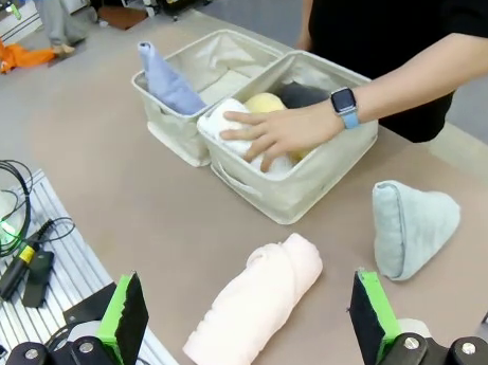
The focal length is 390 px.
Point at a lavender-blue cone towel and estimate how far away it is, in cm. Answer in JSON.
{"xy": [165, 81], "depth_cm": 76.9}
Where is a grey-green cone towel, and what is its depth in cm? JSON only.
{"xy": [412, 225], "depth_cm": 48.1}
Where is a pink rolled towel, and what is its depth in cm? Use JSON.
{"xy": [256, 308], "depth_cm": 49.9}
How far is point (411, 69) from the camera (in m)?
0.531
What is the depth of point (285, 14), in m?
2.906
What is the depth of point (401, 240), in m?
0.488
